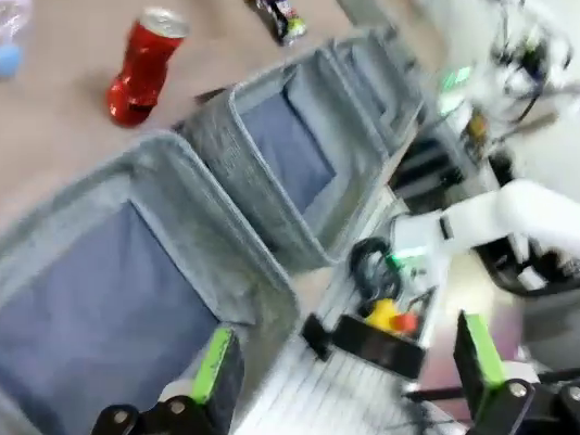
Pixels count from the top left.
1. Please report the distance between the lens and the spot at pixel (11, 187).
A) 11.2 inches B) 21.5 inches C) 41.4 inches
A)
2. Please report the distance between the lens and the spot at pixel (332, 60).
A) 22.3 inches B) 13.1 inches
A)
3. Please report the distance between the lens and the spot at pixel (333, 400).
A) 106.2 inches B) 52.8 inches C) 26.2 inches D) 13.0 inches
C)
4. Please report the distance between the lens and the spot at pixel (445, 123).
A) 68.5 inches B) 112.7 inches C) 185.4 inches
A)
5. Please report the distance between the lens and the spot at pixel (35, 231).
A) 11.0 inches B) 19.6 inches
A)
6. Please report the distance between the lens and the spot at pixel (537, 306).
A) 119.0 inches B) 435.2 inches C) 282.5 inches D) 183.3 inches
A)
